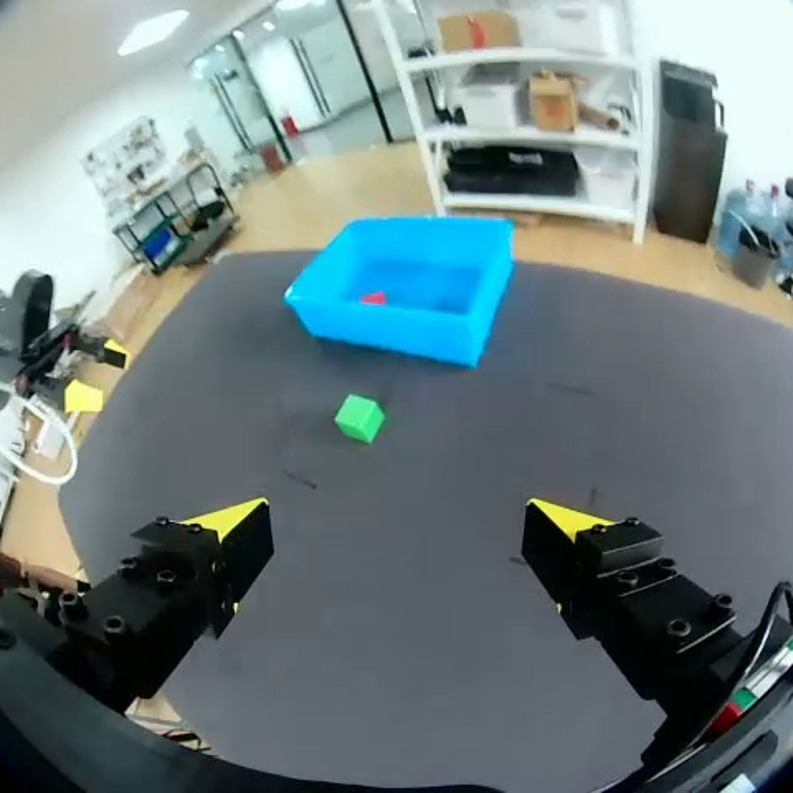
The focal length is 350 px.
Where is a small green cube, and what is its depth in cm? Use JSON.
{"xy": [360, 417], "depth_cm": 31.2}
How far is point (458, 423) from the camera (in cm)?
31.6
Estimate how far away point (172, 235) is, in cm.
298.5
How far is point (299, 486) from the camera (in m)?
0.319
